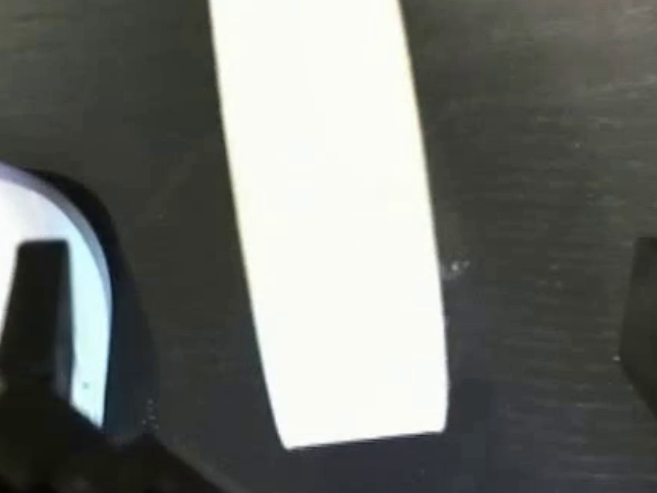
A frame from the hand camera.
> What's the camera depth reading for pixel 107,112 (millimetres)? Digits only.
233
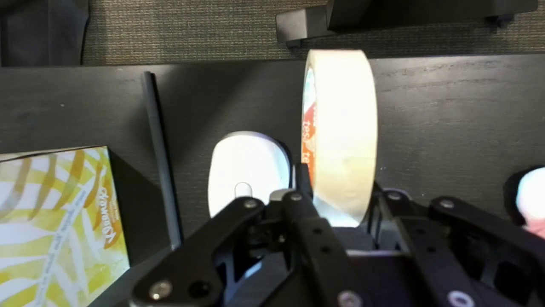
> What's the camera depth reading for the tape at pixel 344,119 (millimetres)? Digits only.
137
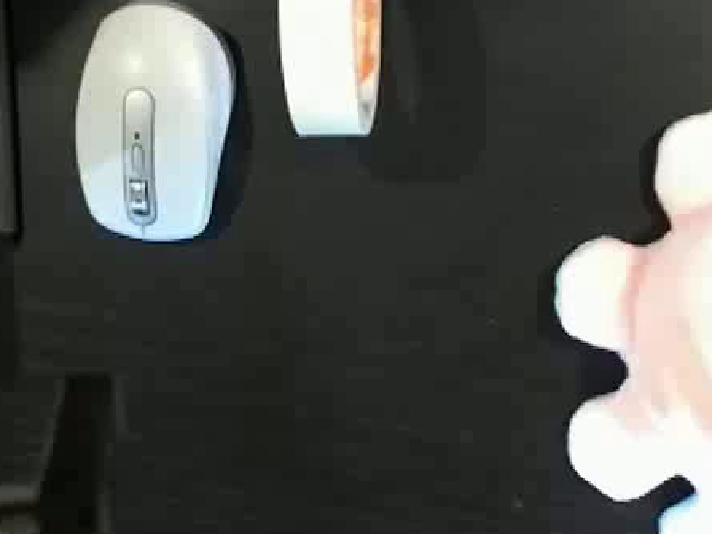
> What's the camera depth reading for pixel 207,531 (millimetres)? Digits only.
517
